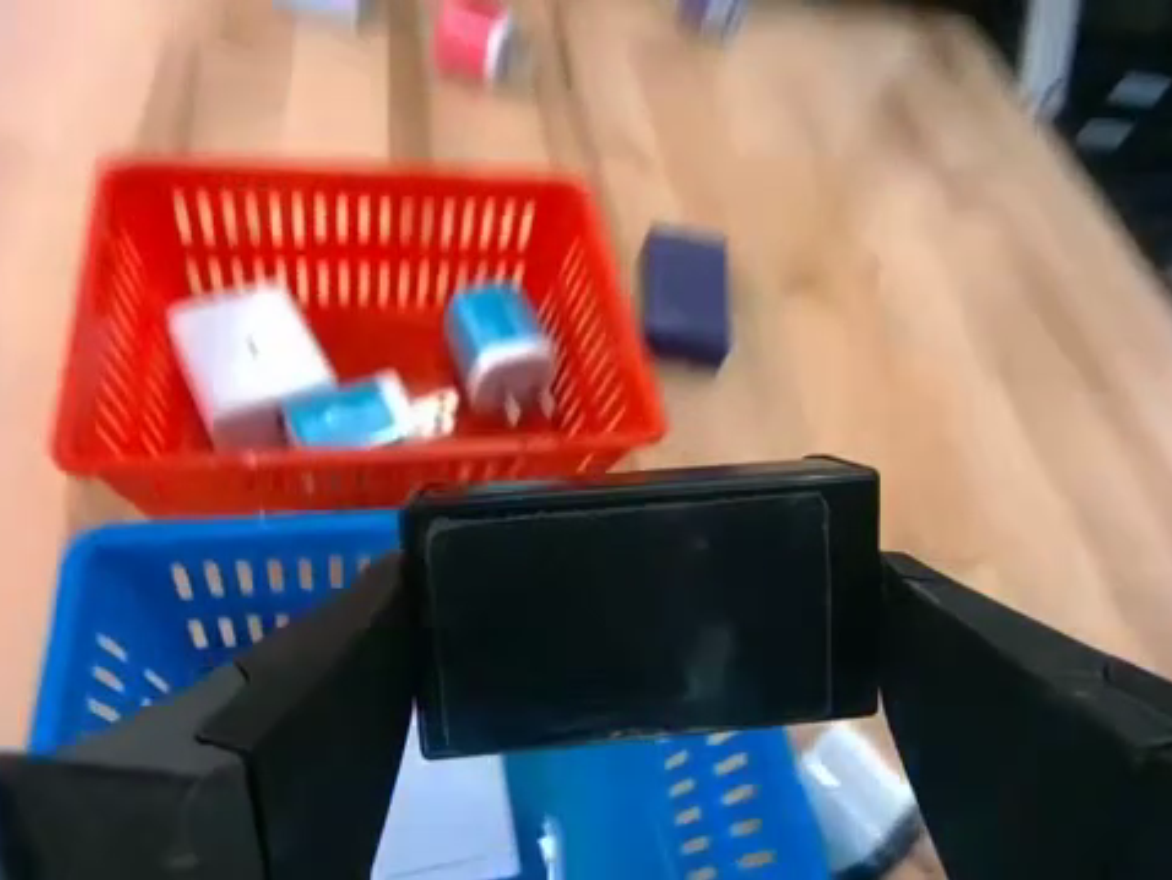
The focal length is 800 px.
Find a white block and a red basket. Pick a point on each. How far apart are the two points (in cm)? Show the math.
White block: at (253, 364), depth: about 23.9 cm
Red basket: at (378, 241), depth: about 27.6 cm
Gap across the image: about 5.5 cm
Depth gap = 27.6 - 23.9 = 3.7 cm
Distance = sqrt(gap across the image^2 + depth gap^2) = sqrt(5.5^2 + 3.7^2) = 6.6 cm
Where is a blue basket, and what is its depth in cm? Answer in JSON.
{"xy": [677, 810], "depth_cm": 20.9}
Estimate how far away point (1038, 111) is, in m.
0.51
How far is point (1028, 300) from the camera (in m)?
0.40
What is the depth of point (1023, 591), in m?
0.29
